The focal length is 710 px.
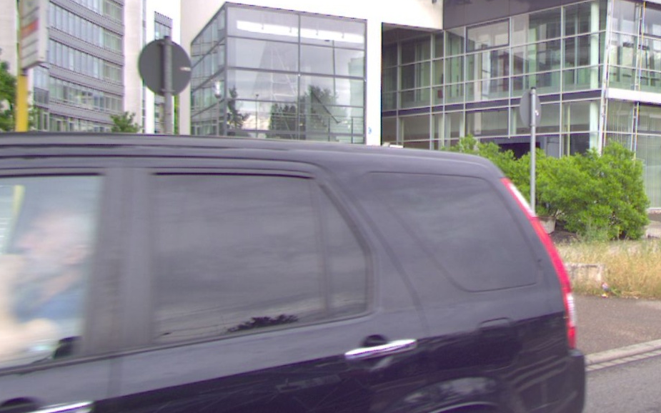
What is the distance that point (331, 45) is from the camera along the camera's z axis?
2940 cm

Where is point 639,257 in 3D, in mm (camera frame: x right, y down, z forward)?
(4726, 770, 10280)

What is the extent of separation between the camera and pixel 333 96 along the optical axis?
32.7 m

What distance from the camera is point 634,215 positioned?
17583 millimetres

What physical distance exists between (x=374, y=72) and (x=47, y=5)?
23.8m

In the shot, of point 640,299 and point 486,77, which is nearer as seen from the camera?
point 640,299

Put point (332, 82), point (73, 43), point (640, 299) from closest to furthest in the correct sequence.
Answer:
point (640, 299) < point (332, 82) < point (73, 43)

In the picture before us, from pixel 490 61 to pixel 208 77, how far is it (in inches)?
474

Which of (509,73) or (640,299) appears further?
(509,73)

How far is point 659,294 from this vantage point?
9.49 meters

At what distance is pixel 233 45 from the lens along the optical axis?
100.0 ft

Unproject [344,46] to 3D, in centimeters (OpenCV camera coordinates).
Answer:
(63, -636, 2949)

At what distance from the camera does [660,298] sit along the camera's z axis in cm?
928

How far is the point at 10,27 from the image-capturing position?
6163 centimetres

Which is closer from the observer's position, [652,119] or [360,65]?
[652,119]

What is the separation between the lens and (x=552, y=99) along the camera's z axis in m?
26.0

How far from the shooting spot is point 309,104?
3455 centimetres

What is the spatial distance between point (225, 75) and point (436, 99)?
11.8m

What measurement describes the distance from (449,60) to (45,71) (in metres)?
46.0

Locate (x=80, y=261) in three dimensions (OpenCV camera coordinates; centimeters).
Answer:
(-70, 15, 221)

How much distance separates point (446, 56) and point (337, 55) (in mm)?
4961

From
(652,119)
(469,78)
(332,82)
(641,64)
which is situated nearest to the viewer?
(641,64)

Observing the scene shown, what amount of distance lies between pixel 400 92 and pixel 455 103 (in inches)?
301
